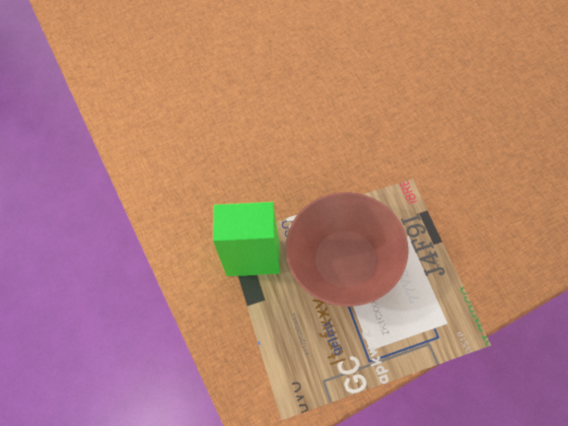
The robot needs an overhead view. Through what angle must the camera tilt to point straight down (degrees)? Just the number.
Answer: 26
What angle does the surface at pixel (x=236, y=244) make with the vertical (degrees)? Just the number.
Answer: 1
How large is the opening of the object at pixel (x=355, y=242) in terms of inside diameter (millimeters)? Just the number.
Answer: 153
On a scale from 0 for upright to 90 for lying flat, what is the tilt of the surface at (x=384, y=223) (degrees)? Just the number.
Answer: 40
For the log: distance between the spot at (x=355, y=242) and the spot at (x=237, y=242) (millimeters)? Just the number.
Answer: 188
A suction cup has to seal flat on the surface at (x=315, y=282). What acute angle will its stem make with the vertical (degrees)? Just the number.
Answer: 49
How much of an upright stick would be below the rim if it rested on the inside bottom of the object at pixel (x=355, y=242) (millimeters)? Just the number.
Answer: 42
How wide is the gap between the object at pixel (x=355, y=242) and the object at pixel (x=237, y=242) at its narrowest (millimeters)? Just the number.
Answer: 10
